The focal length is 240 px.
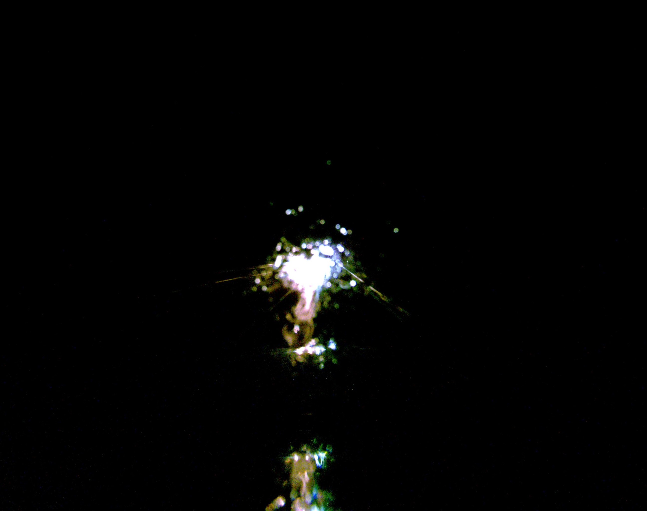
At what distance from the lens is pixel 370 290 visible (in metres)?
10.5

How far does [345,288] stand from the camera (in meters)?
57.6

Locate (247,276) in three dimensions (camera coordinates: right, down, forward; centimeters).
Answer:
(-689, 191, 2080)

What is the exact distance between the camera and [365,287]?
11610 mm

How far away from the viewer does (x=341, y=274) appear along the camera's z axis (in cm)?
5791

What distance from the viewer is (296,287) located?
12290 millimetres

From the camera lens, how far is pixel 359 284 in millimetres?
13293

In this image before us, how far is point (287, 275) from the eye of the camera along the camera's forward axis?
116 feet

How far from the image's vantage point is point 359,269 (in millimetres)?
22303

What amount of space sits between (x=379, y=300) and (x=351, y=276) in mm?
9790

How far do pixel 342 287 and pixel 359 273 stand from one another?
3898 centimetres

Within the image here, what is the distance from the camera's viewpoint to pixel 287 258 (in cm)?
4117

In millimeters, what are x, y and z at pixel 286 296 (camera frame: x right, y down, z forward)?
(-1603, 1625, 9422)

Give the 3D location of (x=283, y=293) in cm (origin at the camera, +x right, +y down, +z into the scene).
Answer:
(-180, 159, 987)
